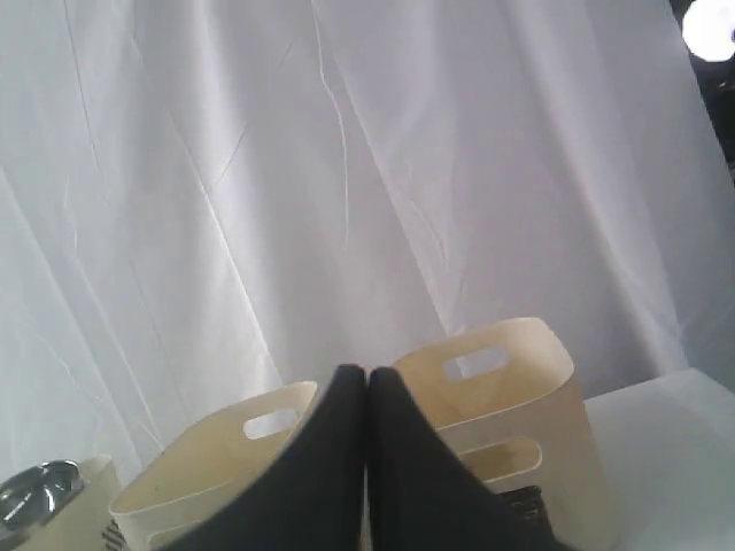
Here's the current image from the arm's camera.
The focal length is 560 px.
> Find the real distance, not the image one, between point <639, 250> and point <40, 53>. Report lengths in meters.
0.825 m
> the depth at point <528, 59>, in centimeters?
66.5 cm
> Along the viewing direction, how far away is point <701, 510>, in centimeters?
42.5 cm
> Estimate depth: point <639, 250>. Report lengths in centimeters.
66.4 cm
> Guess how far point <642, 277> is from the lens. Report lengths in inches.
26.4 in
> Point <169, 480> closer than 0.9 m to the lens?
yes
